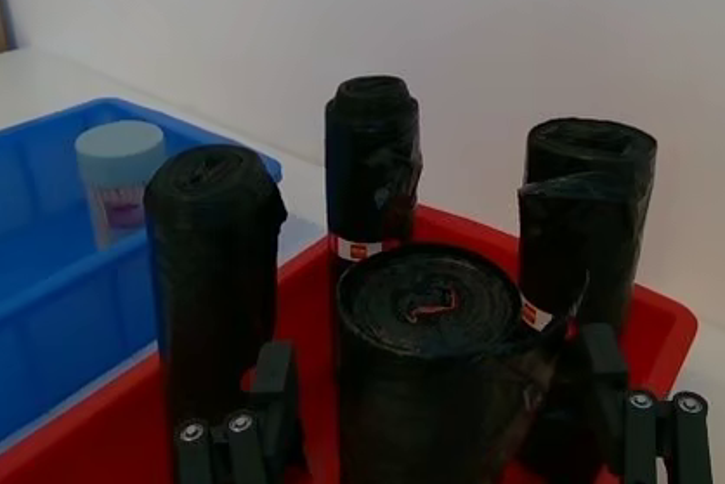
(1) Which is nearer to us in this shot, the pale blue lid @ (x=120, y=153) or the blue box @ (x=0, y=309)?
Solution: The closer one is the blue box.
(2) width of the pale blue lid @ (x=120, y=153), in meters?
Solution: Approximately 0.047 meters.
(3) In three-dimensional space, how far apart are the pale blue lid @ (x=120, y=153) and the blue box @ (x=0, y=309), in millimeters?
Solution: Around 120 millimeters, point to point.
